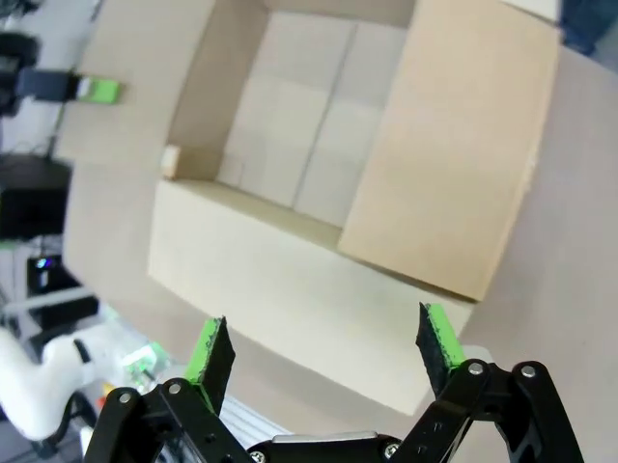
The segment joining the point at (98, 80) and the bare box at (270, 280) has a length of 10.1 in.
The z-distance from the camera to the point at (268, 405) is 18.2 in.
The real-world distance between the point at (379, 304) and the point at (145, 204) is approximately 16.1 in.
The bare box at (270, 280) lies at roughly 12.7 in from the camera.
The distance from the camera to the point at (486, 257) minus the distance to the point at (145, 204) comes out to -10.7 in.
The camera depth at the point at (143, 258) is 20.7 in.
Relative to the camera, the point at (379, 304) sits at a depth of 11.2 in.
